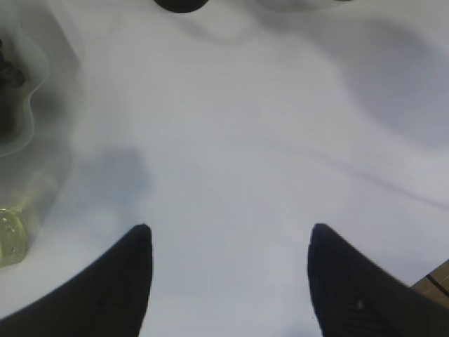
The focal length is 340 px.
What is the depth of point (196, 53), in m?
0.41
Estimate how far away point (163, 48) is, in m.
0.41
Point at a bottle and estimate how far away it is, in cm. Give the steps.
Location: (10, 242)
Opposite edges: (14, 208), (14, 263)
Size in pixels = 263 - 208 = 55 px
Physical size ~ 5.6 cm
Depth = focal length * physical size / size in pixels = 340 * 5.6 / 55 = 34.6 cm
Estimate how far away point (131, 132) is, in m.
0.39
